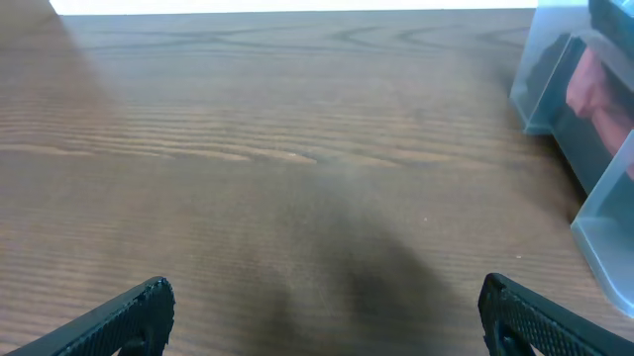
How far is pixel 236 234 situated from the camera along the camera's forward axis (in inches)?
9.65

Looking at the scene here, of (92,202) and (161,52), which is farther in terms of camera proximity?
(161,52)

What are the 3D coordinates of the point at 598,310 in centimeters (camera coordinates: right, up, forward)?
(17.1, -8.0, 19.4)

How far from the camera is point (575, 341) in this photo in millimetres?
61

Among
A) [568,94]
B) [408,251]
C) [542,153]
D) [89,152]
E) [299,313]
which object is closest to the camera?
[299,313]

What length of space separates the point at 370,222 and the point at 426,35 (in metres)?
0.332

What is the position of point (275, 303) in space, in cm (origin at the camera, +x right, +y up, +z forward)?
(-2.8, -8.1, 20.8)

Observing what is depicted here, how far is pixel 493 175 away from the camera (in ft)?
0.887

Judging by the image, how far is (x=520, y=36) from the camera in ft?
1.417

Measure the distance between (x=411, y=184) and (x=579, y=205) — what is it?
4.98 inches

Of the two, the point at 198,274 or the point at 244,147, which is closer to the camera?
the point at 198,274

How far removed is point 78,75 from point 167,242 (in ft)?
1.106

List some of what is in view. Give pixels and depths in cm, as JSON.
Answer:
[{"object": "bare wooden table", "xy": [248, 148], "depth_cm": 31.0}]

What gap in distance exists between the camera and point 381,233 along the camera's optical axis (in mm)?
238

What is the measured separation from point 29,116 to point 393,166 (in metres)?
0.416

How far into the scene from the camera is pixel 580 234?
22.2cm

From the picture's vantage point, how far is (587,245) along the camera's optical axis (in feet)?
0.703

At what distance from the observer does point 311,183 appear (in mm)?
275
